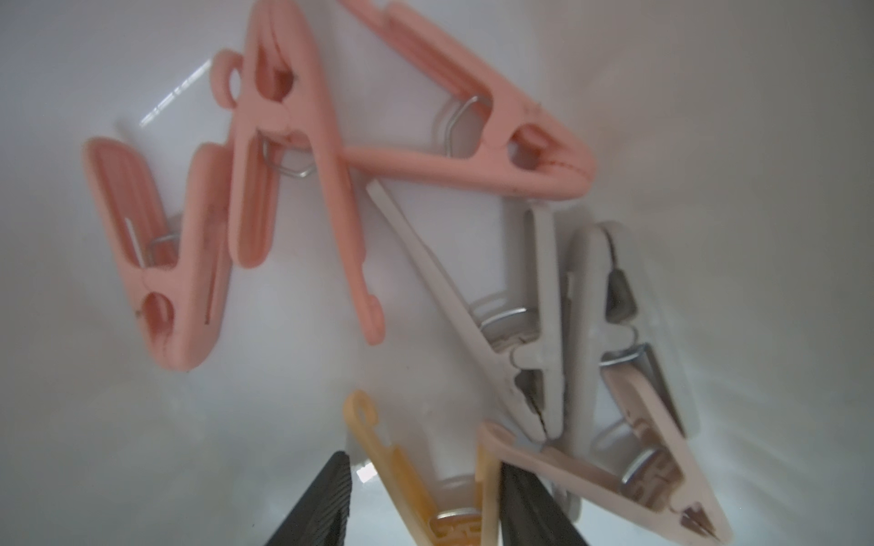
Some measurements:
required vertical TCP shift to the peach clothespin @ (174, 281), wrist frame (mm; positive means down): -54
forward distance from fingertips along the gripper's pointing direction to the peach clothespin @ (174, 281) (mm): 9
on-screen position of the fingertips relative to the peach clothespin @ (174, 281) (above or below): below
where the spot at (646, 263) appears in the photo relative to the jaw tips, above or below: above
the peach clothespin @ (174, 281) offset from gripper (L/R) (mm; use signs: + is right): -66
